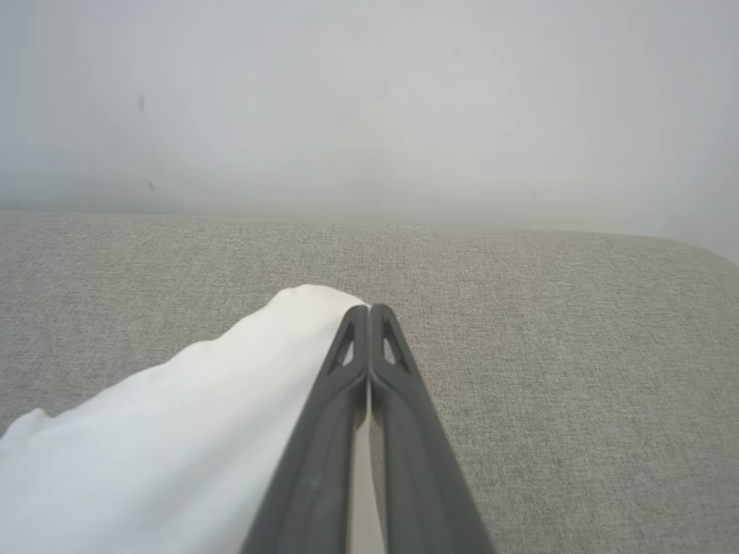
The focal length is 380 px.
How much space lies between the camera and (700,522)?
5.44 inches

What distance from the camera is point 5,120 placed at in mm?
363

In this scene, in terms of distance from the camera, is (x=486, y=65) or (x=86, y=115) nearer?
(x=486, y=65)

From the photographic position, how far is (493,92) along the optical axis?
34.0cm

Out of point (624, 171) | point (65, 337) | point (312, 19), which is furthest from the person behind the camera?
point (624, 171)

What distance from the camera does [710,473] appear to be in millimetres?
153

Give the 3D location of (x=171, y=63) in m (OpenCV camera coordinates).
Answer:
(-0.167, -0.180, 0.329)

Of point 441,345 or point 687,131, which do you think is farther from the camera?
point 687,131

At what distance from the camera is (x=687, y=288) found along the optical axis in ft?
0.80

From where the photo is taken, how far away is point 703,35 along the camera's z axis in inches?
11.73

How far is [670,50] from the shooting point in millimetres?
308

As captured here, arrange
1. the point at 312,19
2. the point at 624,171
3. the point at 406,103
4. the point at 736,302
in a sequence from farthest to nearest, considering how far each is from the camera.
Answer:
the point at 624,171 > the point at 406,103 > the point at 312,19 > the point at 736,302

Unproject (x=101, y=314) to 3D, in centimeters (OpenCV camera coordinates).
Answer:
(-14.4, 2.0, 20.3)

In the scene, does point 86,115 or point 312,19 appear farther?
point 86,115

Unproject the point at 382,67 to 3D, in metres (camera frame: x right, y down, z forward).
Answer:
(0.011, -0.177, 0.329)

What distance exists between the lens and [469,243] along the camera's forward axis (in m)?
0.26

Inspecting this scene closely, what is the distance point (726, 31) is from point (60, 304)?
519mm

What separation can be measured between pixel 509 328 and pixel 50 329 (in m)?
0.25

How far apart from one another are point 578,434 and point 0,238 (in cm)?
36.7

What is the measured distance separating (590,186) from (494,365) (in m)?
0.32

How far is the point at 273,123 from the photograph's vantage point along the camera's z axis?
14.42 inches

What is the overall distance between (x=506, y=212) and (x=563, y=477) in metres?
0.34

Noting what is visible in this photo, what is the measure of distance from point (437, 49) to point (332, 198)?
0.578ft
